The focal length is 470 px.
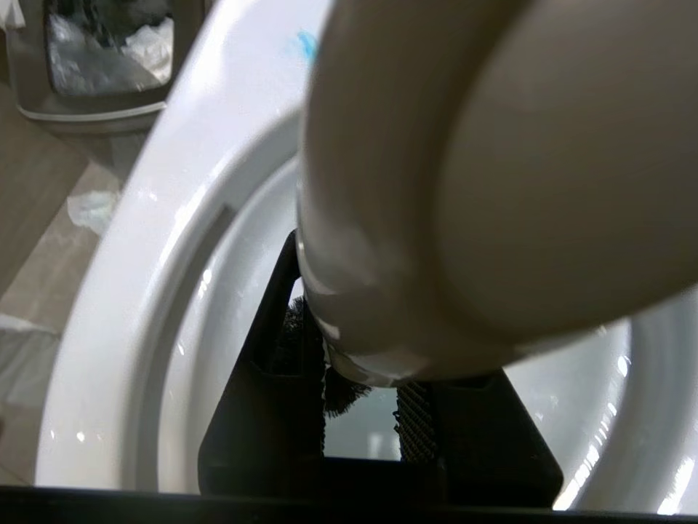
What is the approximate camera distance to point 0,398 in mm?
543

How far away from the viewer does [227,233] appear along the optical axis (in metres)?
0.291

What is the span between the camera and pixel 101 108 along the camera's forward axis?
39.4cm

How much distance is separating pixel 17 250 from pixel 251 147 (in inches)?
22.52

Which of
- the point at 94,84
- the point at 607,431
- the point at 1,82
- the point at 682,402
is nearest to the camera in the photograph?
the point at 682,402

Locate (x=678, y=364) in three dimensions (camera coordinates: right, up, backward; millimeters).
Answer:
(181, -57, -272)

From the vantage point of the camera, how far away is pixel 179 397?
0.950ft

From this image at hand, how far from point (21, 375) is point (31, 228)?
0.710ft

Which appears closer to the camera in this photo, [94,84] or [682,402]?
[682,402]

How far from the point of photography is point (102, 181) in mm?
681

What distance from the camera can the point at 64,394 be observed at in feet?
0.761

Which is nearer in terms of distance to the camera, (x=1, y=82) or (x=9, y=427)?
(x=1, y=82)

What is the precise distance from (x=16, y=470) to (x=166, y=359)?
1.864ft

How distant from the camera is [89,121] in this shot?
392 mm

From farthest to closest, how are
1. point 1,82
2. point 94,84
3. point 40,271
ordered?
point 40,271, point 1,82, point 94,84

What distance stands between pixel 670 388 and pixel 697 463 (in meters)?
0.041

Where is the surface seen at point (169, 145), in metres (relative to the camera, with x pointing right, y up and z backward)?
(-0.100, 0.065, -0.254)

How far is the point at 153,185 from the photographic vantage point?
0.251 meters

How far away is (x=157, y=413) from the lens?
10.57 inches

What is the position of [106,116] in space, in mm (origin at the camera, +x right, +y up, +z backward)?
(-213, 128, -393)

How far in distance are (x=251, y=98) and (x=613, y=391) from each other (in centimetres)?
28.6

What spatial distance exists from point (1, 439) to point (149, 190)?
623 millimetres

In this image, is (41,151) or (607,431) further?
(41,151)
